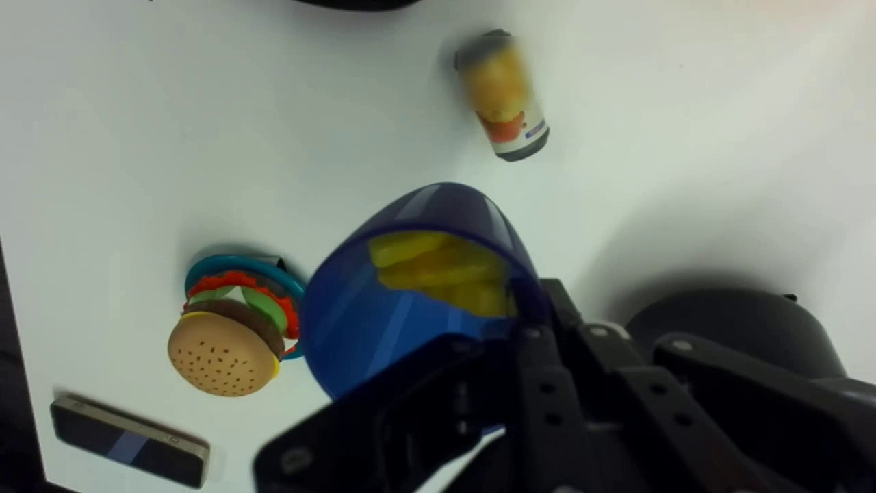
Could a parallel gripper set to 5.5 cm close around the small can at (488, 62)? Yep
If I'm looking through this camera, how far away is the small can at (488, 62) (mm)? Approx. 209 mm
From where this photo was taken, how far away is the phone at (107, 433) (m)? Approx. 0.458 m
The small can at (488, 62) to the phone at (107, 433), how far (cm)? Approx. 47.7 cm
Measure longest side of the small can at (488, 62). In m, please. Approx. 0.057 m
